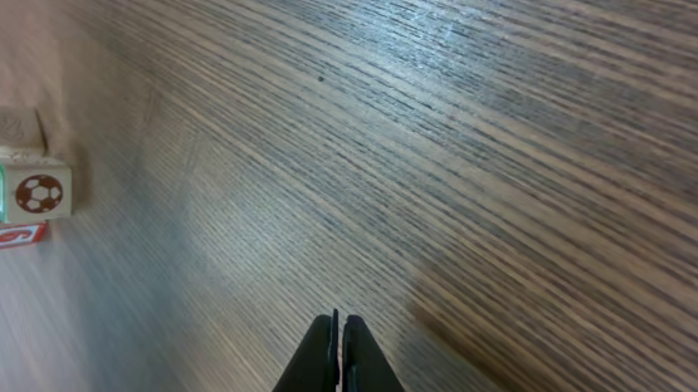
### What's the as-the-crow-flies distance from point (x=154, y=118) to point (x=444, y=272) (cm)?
13.5 cm

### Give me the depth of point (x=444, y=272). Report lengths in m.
It's 0.100 m away.

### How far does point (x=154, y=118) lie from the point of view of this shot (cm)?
Roughly 16.7 cm.

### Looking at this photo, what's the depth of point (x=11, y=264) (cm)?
Point (x=11, y=264) sits about 29.5 cm away.

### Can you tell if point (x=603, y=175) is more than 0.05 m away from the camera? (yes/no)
Yes

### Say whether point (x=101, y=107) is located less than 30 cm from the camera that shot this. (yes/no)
Yes

